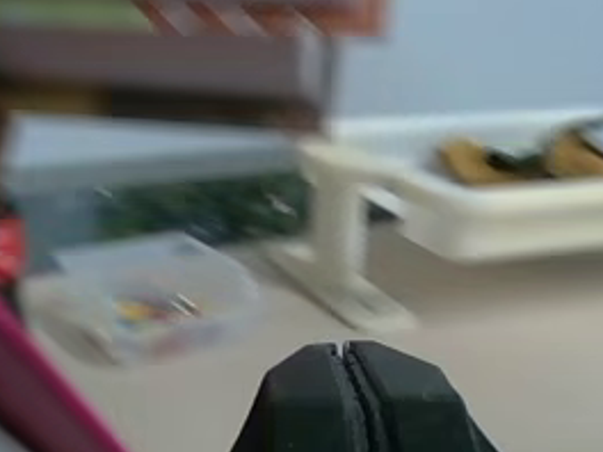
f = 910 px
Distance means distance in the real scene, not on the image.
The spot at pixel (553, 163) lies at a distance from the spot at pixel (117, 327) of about 36.4 cm.
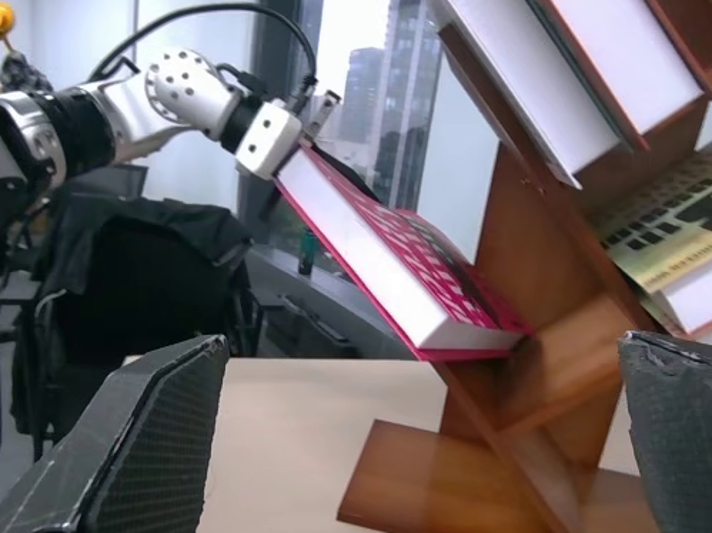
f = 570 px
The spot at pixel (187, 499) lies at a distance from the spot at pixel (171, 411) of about 1.5 cm.
